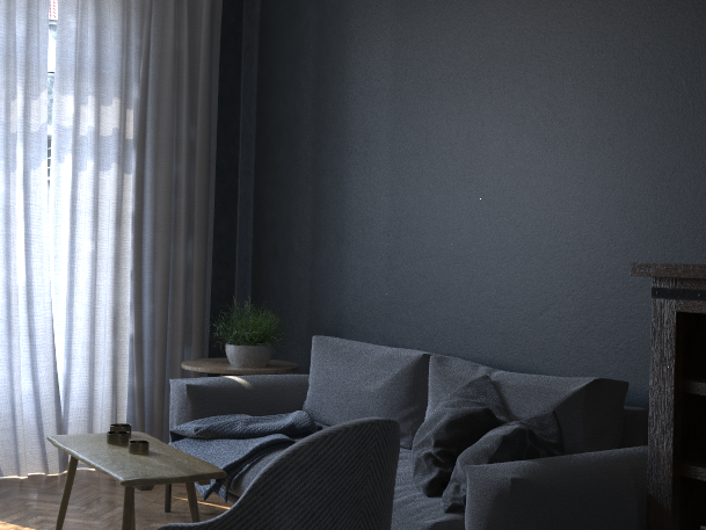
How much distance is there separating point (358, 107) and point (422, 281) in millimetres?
1004

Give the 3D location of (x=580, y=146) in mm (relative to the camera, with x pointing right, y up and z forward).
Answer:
(831, 434, 3780)

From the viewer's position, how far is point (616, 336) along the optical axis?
3.62 metres

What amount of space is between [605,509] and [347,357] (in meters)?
1.72

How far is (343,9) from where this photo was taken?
516cm

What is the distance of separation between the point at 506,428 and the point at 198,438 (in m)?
1.61

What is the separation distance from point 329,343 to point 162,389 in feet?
4.64

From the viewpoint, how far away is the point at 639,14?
3.56m

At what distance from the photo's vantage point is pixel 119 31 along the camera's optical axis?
18.1 ft

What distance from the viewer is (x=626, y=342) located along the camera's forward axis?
358 centimetres

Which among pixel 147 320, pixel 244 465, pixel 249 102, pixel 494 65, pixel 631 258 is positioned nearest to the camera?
pixel 631 258

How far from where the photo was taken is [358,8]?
5047 millimetres

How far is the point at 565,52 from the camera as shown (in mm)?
3852

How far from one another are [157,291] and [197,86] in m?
1.18

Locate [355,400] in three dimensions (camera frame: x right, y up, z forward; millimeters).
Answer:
(9, -561, 4268)

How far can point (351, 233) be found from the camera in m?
5.06

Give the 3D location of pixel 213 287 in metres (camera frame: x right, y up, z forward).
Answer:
(-0.82, -0.13, 6.03)

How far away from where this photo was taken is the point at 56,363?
17.5ft

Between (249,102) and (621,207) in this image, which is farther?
(249,102)

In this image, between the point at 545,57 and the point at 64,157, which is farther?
the point at 64,157

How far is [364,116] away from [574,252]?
5.12 ft

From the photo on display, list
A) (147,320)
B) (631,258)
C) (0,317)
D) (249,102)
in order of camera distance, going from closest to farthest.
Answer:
(631,258) → (0,317) → (147,320) → (249,102)

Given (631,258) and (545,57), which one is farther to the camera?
(545,57)
